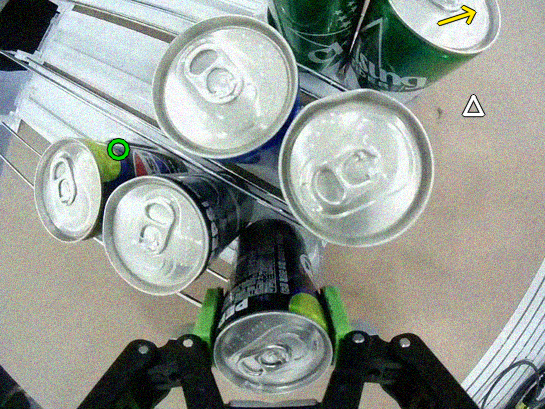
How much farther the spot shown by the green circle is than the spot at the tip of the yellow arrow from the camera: 6.2 centimetres.
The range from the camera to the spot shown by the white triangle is 21.7 centimetres.
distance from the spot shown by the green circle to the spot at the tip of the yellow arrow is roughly 17.8 centimetres
